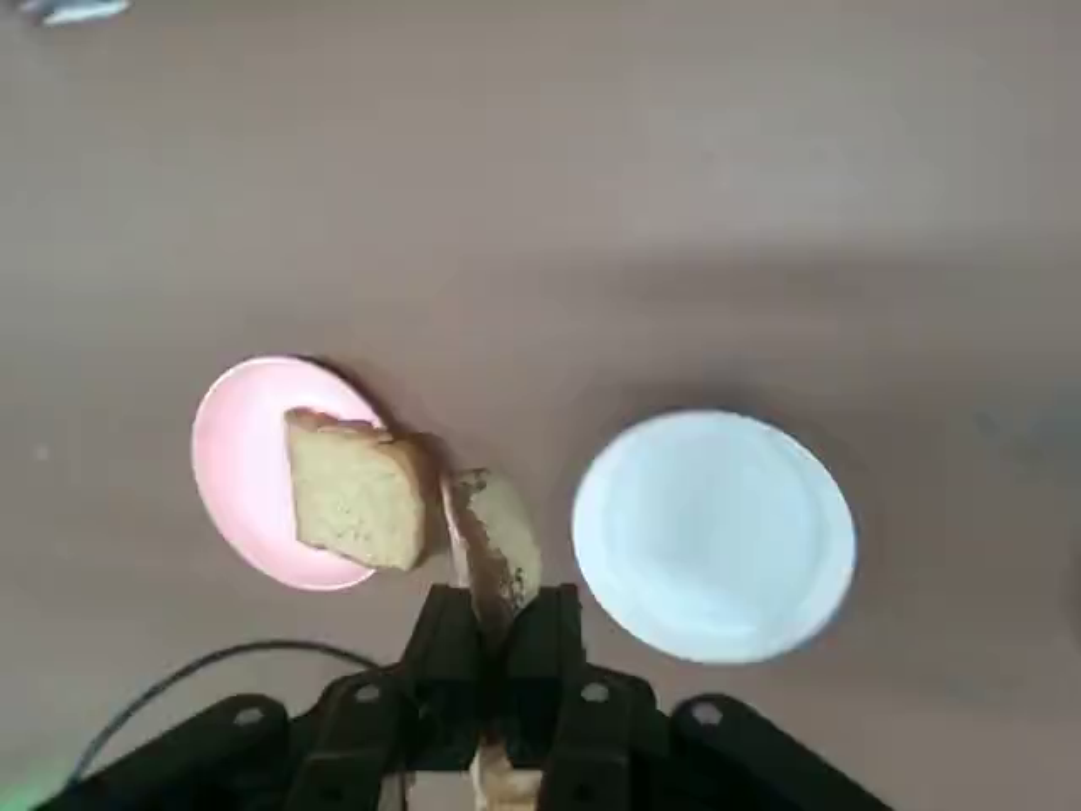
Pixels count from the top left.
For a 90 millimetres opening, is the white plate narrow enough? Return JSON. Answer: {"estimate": false}
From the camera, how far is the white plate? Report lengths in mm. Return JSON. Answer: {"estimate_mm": 453}
